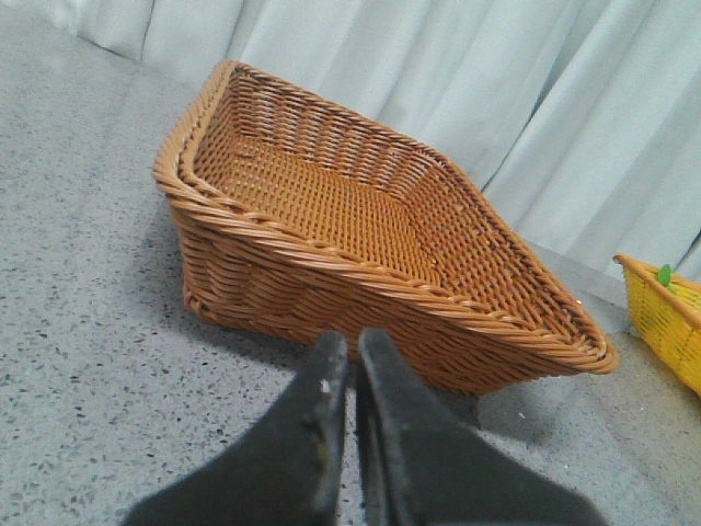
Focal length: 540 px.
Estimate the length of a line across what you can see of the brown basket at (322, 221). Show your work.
True span ~ 22.9 cm
Opposite edges: (156, 162), (616, 361)
Span in pixels = sqrt((616 - 156)**2 + (361 - 162)**2) = 501 px
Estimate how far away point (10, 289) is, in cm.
21.1
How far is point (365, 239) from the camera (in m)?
0.405
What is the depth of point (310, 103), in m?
0.499
